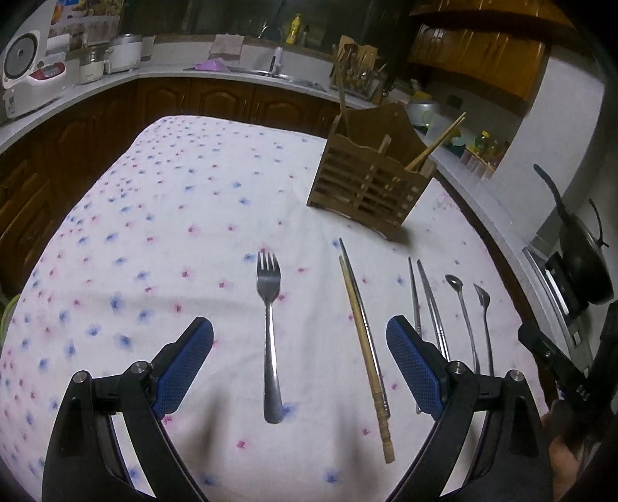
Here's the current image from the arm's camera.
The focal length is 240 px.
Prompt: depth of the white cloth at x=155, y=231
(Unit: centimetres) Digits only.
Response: 23.3

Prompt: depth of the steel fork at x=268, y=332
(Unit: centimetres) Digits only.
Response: 19.8

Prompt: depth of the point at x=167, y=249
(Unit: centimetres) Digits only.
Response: 22.3

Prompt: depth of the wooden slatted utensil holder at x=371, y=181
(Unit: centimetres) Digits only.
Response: 29.6

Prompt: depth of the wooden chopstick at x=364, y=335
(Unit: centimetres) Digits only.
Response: 22.2

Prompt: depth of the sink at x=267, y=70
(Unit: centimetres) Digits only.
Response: 129.6

